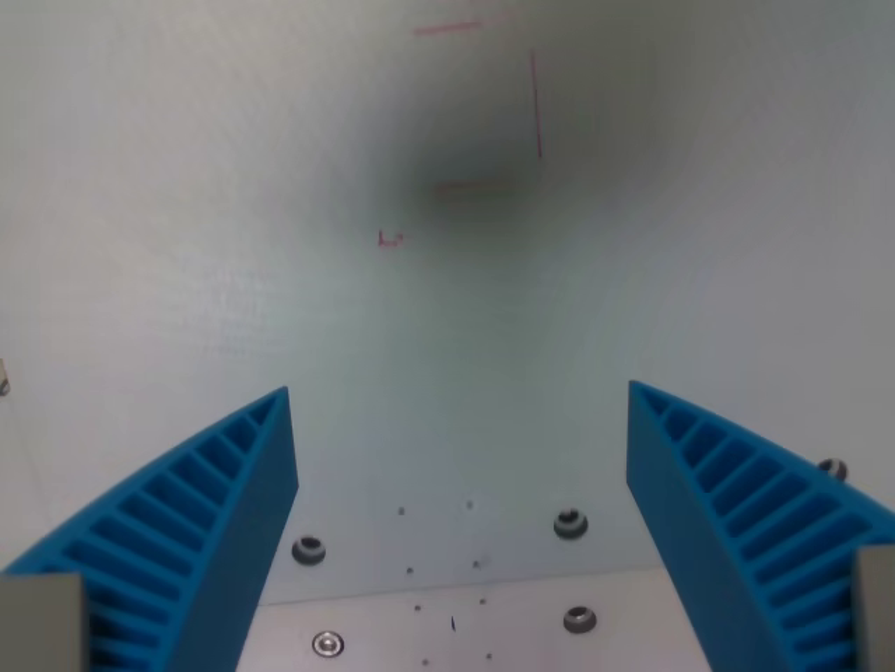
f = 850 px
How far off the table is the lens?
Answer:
0.385 m
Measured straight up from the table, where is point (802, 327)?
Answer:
0.000 m
